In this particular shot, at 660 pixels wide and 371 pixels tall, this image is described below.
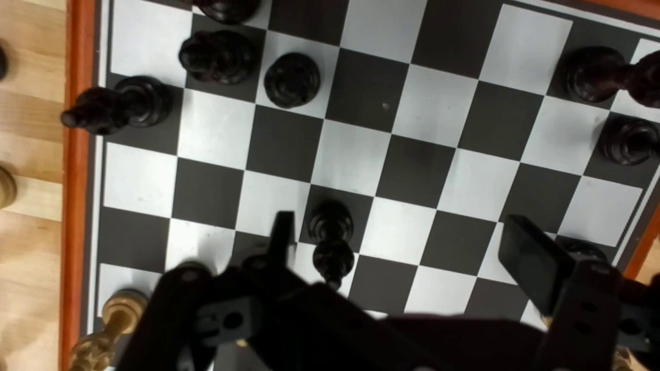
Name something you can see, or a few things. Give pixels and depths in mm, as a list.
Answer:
- chessboard (413, 164): 222 mm

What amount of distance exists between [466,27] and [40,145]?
0.261 m

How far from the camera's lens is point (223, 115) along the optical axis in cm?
21.3

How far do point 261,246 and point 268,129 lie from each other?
74 millimetres

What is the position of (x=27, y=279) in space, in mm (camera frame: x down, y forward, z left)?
(65, 263, 211)

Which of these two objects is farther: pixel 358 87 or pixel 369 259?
pixel 369 259

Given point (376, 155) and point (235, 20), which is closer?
point (235, 20)

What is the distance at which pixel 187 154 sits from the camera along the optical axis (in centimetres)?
21.9

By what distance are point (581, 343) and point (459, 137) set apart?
6.10 inches

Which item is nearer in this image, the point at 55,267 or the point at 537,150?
the point at 537,150

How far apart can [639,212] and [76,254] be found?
35.3 cm

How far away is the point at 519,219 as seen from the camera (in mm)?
149

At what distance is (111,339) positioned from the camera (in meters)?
0.215

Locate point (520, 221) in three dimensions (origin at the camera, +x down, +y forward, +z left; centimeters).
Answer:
(1.4, 14.8, -7.4)

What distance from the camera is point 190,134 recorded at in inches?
8.50

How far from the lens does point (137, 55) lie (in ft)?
0.666

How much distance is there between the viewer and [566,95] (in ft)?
0.694

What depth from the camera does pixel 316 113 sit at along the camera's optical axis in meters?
0.213
